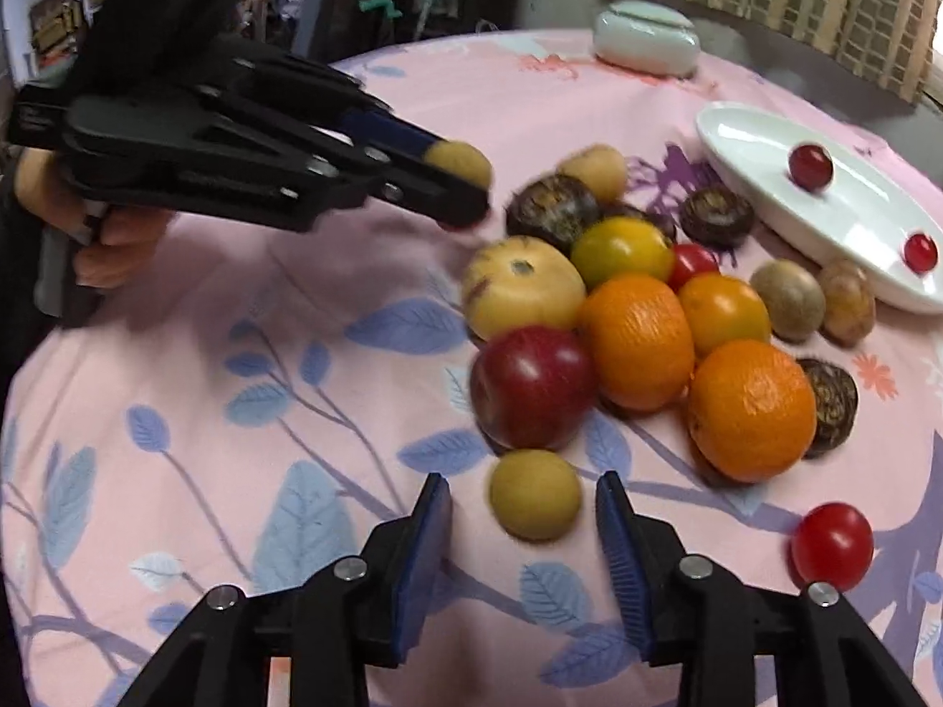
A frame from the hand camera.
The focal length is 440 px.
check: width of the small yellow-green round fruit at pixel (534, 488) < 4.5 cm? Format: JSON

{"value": true}

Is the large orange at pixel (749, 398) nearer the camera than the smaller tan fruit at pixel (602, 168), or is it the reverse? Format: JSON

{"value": "large orange"}

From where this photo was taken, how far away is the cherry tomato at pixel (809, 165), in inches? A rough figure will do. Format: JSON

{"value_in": 10}

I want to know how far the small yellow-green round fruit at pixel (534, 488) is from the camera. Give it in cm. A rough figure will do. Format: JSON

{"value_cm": 11}

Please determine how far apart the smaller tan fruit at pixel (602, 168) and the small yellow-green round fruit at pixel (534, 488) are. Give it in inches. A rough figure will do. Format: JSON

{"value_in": 6}

